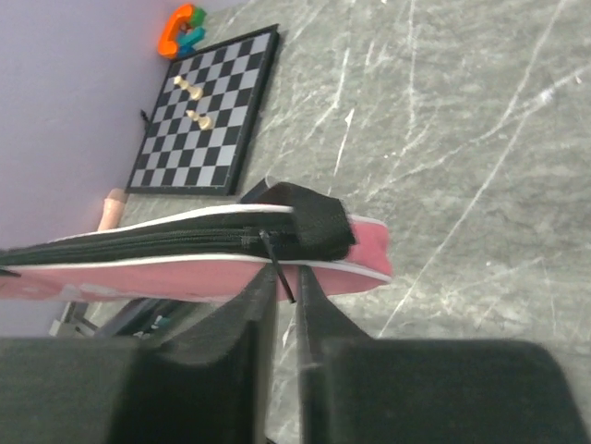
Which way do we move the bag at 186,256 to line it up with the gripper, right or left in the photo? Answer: Right.
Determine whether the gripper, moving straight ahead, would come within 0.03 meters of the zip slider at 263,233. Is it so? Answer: Yes.
